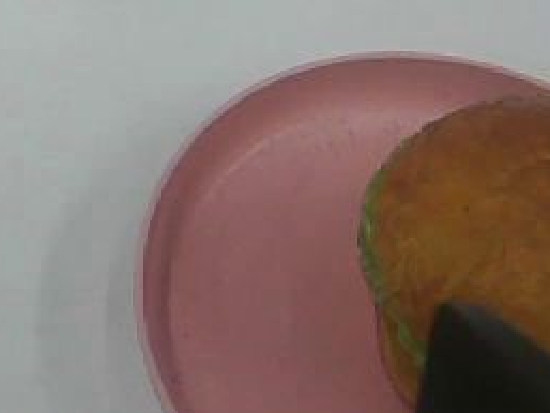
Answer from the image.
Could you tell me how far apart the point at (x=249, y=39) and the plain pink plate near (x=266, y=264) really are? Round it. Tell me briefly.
Looks like 5 inches.
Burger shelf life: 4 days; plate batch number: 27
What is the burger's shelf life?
The burger's shelf life is 4 days.
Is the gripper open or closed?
I can't tell, because only one dark part that may be a gripper finger is in view.
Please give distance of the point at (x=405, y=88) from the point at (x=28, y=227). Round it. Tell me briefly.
Looks like 6 inches.
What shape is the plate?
Round
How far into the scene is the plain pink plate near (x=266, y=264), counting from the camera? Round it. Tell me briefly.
16 inches, roughly.
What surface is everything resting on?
A plain white surface
